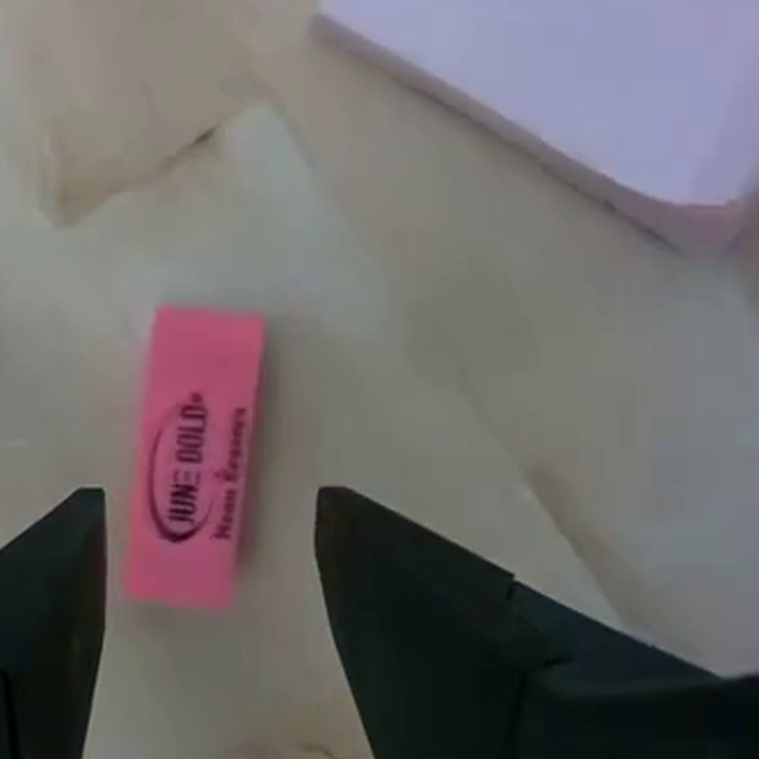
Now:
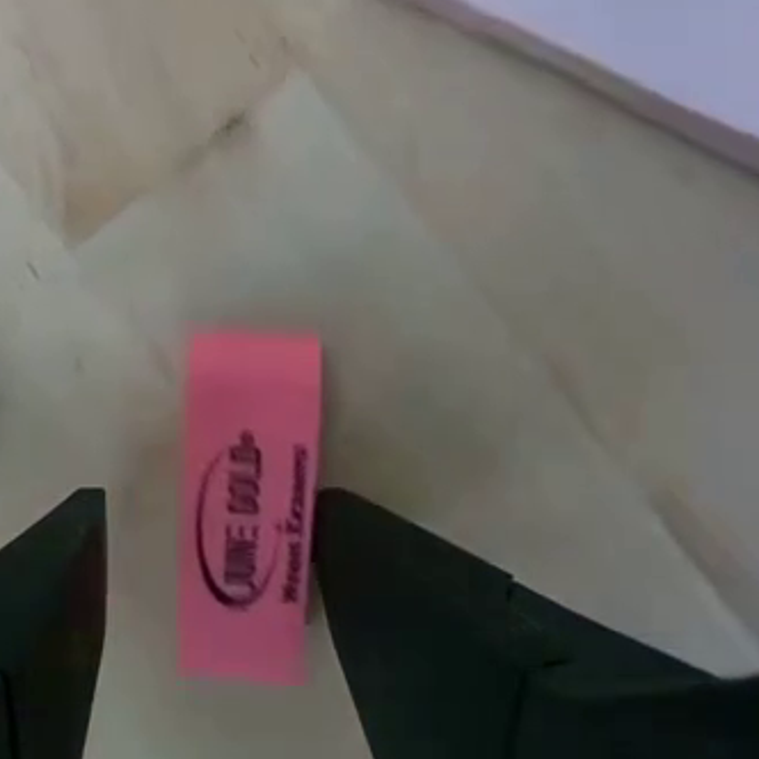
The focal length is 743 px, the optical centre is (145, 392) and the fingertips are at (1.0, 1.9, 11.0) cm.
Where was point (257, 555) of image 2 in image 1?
[198, 497]
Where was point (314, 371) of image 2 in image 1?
[256, 347]
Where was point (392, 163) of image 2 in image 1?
[332, 182]
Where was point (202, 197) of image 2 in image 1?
[173, 197]
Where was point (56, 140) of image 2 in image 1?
[52, 141]
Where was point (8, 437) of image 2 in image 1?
out of view
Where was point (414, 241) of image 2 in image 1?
[344, 248]
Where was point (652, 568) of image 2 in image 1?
[524, 531]
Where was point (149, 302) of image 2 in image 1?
[123, 280]
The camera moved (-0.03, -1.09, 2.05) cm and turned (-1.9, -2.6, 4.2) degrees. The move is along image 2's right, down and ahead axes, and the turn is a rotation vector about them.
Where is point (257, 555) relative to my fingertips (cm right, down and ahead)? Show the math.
Same point in image 1: (198, 497)
Lens distortion: small
Without the rotation = (198, 497) rotated by (1.9, 2.6, -4.2) degrees = (238, 467)
Shift in y = 467 - 555 = -88 px
Pixels from centre = 467 - 392 = 75 px
Depth = (focal length * move down - pixels from centre * move ahead) / shift = (743 * (-1.09) - 75 * 2.05) / (-88) = (-809.87 - 153.75) / (-88) = -963.62 / (-88) = 11.0 cm
Right of the camera = (x - centre x) * depth / focal length = (257 - 145) * 11.0 / 743 = 1.7 cm
Down from the camera = (y - centre y) * depth / focal length = (555 - 392) * 11.0 / 743 = 2.4 cm
Offset = (right, down, depth) - fingertips = (1.7, 2.4, 11.0) - (1.0, 1.9, 11.0) = (0.7, 0.5, 0.0) cm
Between the fingers? yes
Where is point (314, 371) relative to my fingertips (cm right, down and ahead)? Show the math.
Same point in image 1: (256, 347)
Lens distortion: small
Without the rotation = (256, 347) rotated by (1.9, 2.6, -4.2) degrees = (287, 312)
Shift in y = 312 - 371 = -59 px
Pixels from centre = 312 - 392 = -80 px
Depth = (focal length * move down - pixels from centre * move ahead) / shift = (743 * (-1.09) - (-80) * 2.05) / (-59) = (-809.87 - (-164)) / (-59) = -645.87 / (-59) = 10.9 cm
Right of the camera = (x - centre x) * depth / focal length = (314 - 145) * 10.9 / 743 = 2.5 cm
Down from the camera = (y - centre y) * depth / focal length = (371 - 392) * 10.9 / 743 = -0.3 cm
Offset = (right, down, depth) - fingertips = (2.5, -0.3, 10.9) - (1.0, 1.9, 11.0) = (1.5, -2.2, -0.1) cm
Between the fingers? no
